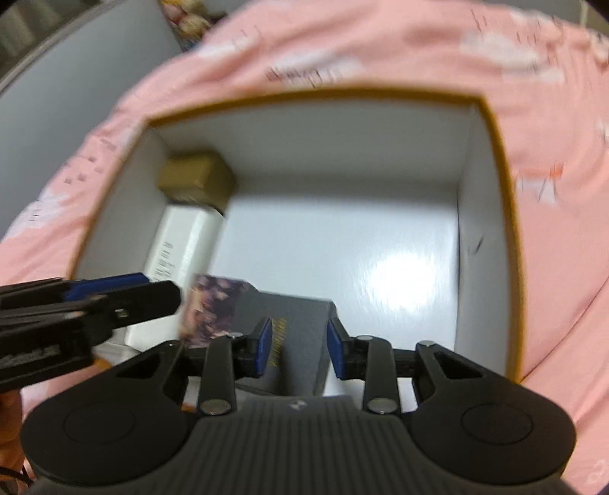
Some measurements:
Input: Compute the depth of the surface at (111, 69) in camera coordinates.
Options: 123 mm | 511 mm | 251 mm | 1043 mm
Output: 1043 mm
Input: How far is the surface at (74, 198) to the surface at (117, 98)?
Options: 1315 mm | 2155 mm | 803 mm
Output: 1315 mm
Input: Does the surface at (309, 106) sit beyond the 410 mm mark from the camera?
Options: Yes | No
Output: No
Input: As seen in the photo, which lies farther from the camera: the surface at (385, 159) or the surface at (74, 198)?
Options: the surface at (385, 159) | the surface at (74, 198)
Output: the surface at (74, 198)
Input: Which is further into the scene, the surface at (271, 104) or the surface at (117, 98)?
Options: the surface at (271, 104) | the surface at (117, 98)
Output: the surface at (117, 98)
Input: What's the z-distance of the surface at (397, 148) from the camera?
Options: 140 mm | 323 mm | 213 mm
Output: 213 mm
